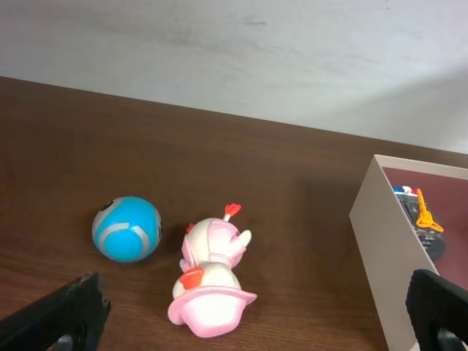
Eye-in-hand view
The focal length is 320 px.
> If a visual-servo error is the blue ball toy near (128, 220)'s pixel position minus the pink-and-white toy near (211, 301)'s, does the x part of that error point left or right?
Left.
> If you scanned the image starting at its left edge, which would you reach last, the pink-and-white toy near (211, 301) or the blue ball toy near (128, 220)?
The pink-and-white toy.
